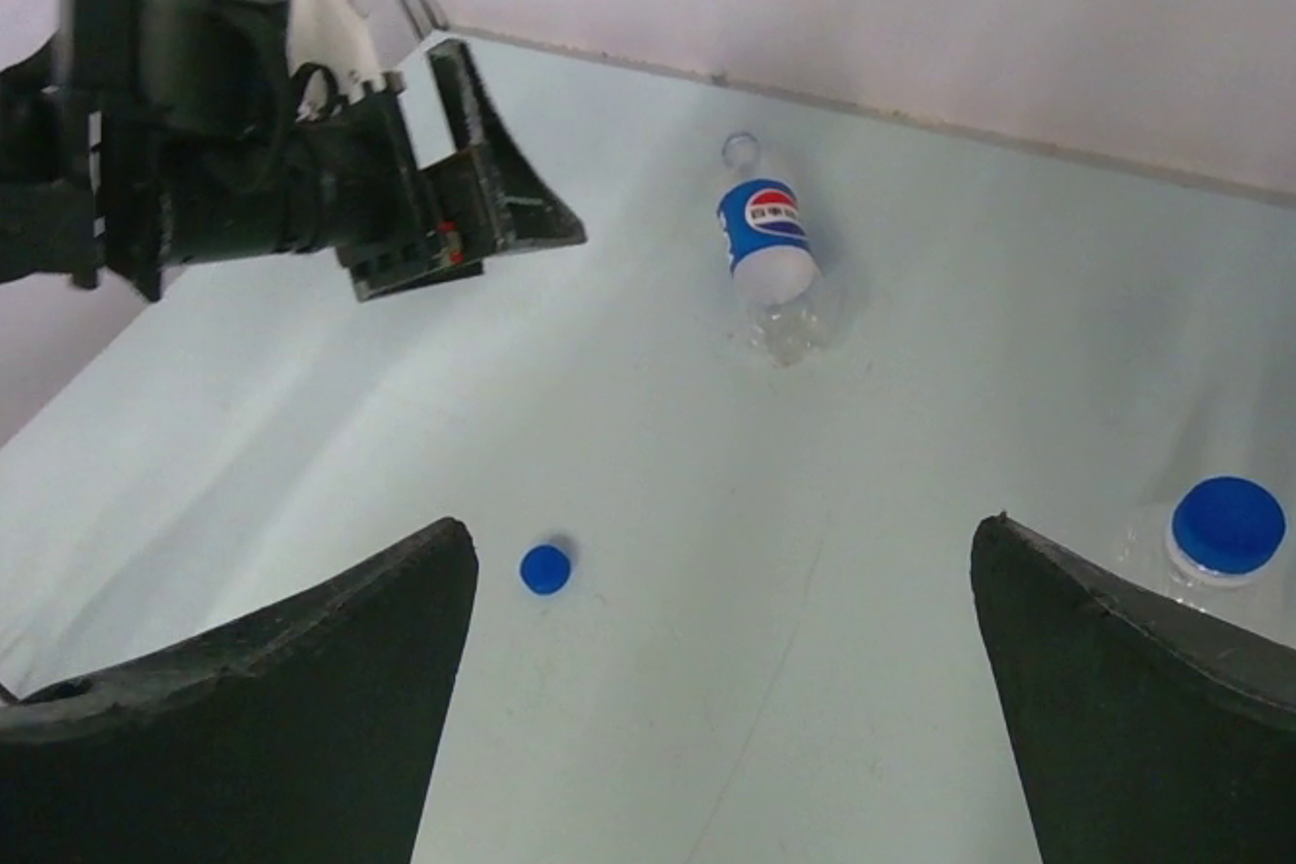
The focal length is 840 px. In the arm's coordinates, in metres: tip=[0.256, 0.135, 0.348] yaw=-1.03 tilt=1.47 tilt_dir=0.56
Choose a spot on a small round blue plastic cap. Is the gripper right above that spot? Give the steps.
Small round blue plastic cap: pixel (547, 567)
Spot straight below the gripper: (853, 827)
Gap right in the picture ~ -0.179 m
Gap up in the picture ~ 0.155 m
Picture right, in the arm's axes = (cos(yaw), sin(yaw)) = (cos(-1.03), sin(-1.03)) = (0.515, -0.857)
Picture up, in the arm's axes = (-sin(yaw), cos(yaw)) = (0.857, 0.515)
Move = gap right * picture right + gap up * picture up = -0.179 * (0.515, -0.857) + 0.155 * (0.857, 0.515) = (0.041, 0.233) m
Goal = tip + move = (0.256, 0.135) + (0.041, 0.233) = (0.297, 0.368) m
Distance to move = sqrt(0.041**2 + 0.233**2) = 0.237 m
Lined up (within 0.02 m)? 0.237 >= 0.02, so no
